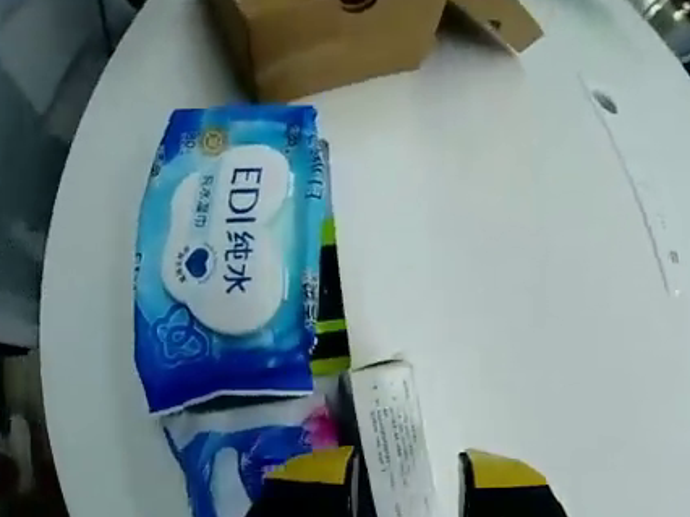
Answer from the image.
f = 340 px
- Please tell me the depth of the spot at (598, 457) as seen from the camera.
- 17.4 cm
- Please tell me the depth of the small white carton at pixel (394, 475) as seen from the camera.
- 12.1 cm
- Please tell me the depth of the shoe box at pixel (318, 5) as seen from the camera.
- 17.5 cm
